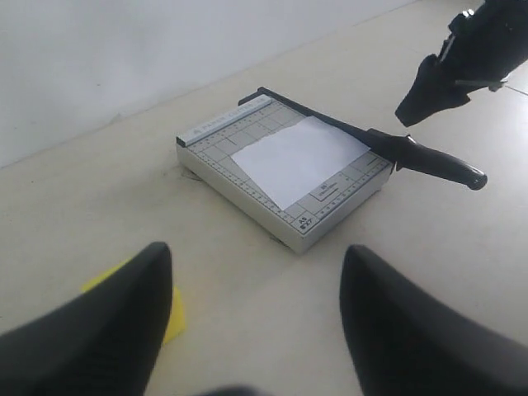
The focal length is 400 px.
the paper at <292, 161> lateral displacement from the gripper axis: right: 4.9 cm
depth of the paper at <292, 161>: 50.7 cm
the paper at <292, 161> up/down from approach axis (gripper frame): down: 8.5 cm
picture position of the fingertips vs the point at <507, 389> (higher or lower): higher
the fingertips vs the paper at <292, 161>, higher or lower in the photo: lower
